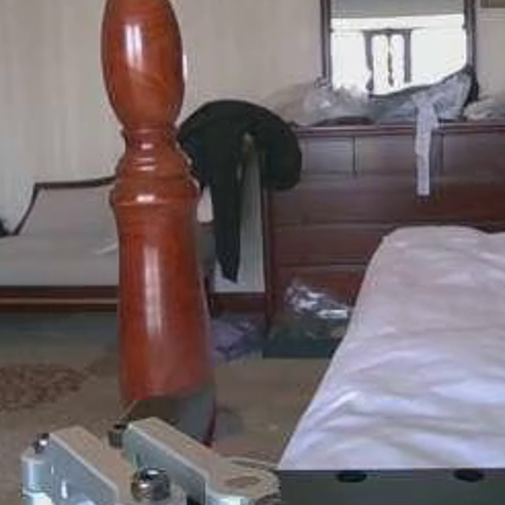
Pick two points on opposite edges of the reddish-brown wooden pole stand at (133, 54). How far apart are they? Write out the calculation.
Actual span ~ 7.3 cm
Edges: (104, 57), (182, 51)
Span in pixels = sqrt((182 - 104)**2 + (57 - 51)**2) = 78 px
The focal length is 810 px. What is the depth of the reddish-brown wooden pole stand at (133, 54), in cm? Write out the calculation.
Distance = focal length * actual span / span in pixels = 810 * 7.3 / 78 = 75.8 cm
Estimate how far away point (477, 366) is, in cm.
84.3
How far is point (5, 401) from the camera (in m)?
2.69
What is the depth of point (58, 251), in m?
3.43
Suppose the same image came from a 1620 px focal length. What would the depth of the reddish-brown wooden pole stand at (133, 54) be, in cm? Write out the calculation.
Distance = focal length * actual span / span in pixels = 1620 * 7.3 / 78 = 151.6 cm
